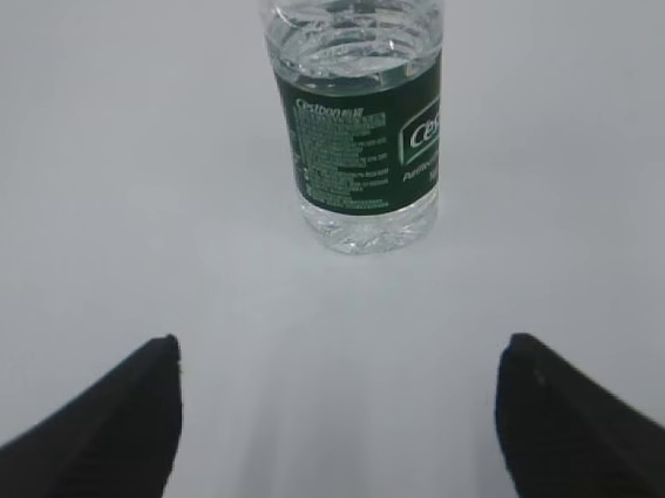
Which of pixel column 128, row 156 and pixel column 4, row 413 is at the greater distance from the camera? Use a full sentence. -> Seen from the camera, of pixel column 128, row 156 and pixel column 4, row 413 the further one is pixel column 128, row 156.
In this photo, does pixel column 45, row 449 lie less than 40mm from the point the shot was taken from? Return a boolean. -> False
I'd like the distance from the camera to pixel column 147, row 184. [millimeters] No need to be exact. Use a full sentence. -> The depth of pixel column 147, row 184 is 283mm.
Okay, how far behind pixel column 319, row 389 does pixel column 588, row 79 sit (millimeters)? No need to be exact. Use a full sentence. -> In this image, pixel column 588, row 79 is behind pixel column 319, row 389 by roughly 96mm.
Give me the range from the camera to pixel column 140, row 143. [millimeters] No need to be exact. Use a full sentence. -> Seen from the camera, pixel column 140, row 143 lies at a depth of 305mm.
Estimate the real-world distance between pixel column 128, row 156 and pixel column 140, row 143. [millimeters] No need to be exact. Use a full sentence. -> The distance of pixel column 128, row 156 from pixel column 140, row 143 is about 11mm.
